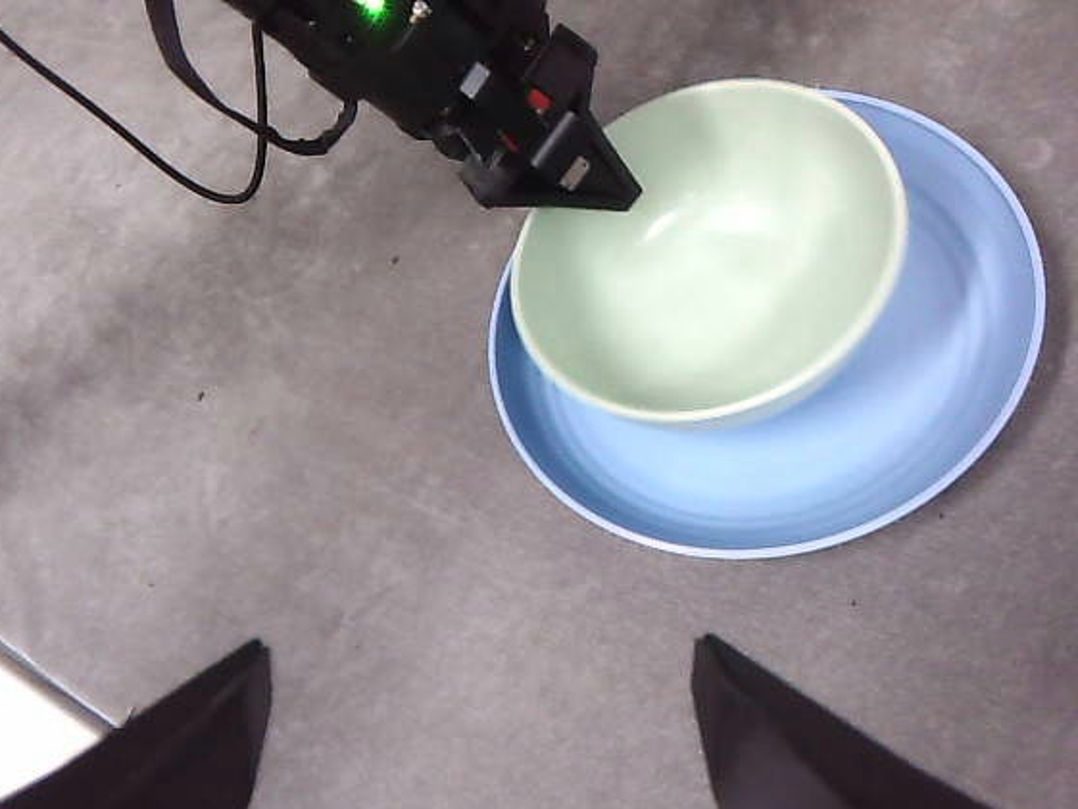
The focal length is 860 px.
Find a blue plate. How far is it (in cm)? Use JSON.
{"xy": [811, 479], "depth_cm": 31.8}
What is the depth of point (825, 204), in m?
0.327
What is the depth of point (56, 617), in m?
0.430
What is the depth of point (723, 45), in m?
0.415
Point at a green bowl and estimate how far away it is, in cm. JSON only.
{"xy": [704, 306], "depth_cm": 36.2}
